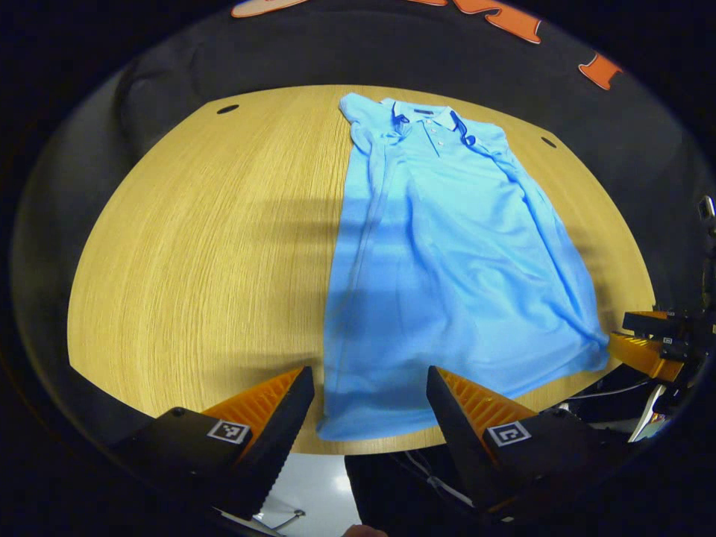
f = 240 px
Can you measure the surface at <412, 405> to the surface at <297, 250>? (in centimetres)
19 centimeters

how far apart the surface at <438, 290> and the surface at <465, 338>
(in centimetres)
5 centimeters

Is the surface at <297, 250> located more distant from the camera compared to the surface at <300, 365>?
yes

Give me the range from the camera to the surface at <247, 309>. (in centimetres)
19 centimeters

How far does the surface at <412, 405> lie from the point of view of this shot? (in centimetres)
16 centimeters

